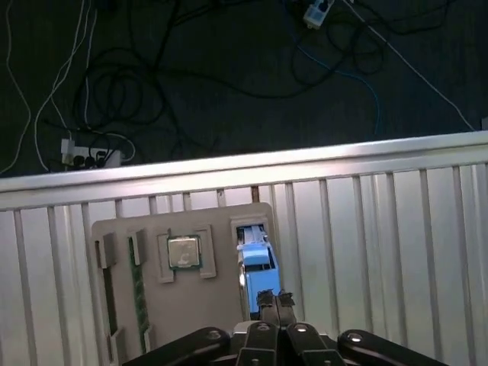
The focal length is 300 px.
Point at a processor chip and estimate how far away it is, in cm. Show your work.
Pixel: (184, 248)
Edges: (182, 237), (185, 268)
Size in pixels = sqrt((185 - 182)^2 + (268 - 237)^2) = 31 px
Real size ≈ 3.5 cm
Depth = focal length * real size / size in pixels = 300 * 3.5 / 31 = 33.9 cm
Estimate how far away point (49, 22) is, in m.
1.155
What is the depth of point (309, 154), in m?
0.349
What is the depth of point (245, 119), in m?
1.151
